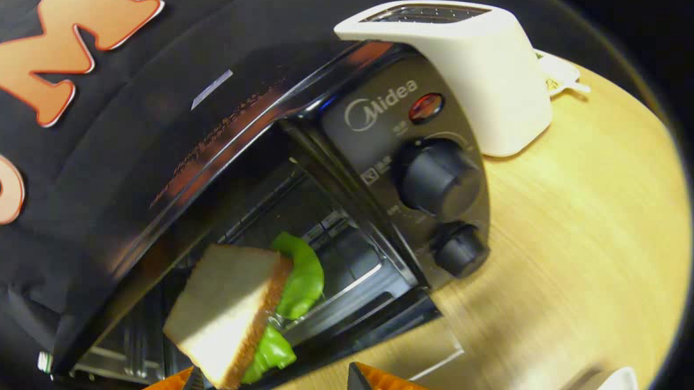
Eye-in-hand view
**Question:** What distance separates the surface at [365, 82] from the surface at [111, 169]? Give it in centimeters. Digits only.
**Answer:** 58.6

**Question:** What is the true 3D distance from the surface at [463, 290] to the surface at [347, 87]? Give it in centimeters. Digits only.
**Answer:** 19.1

**Question:** Seen from the camera, which is farther off, the surface at [122, 106] or the surface at [347, 87]?
**Answer:** surface at [122, 106]

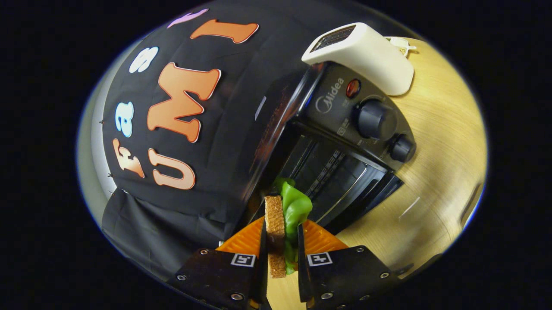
**Question:** What distance separates the surface at [247, 116] from the surface at [230, 149]? Give it in centimeters. Digits only.
**Answer:** 18.6

**Question:** What is the true 3D distance from the surface at [218, 197] to the surface at [347, 251]? Give it in centimeters. Digits only.
**Answer:** 85.7

**Question:** Seen from the camera, which is farther off, the surface at [192, 110] or the surface at [218, 197]?
**Answer:** surface at [218, 197]

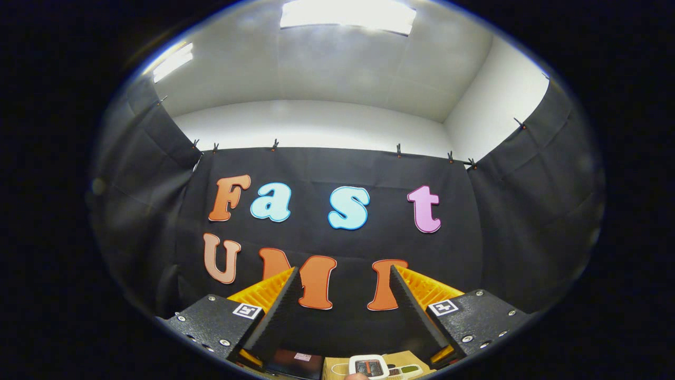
**Question:** What distance separates the surface at [377, 254] from the surface at [328, 168]? Give it in centimeters. Digits only.
**Answer:** 52.8

**Question:** What is the true 3D distance from the surface at [378, 304] to the surface at [293, 228]? Give it in centimeters. Digits only.
**Answer:** 51.8

**Question:** Seen from the camera, which is farther off, the surface at [318, 184] or the surface at [378, 304]?
**Answer:** surface at [318, 184]

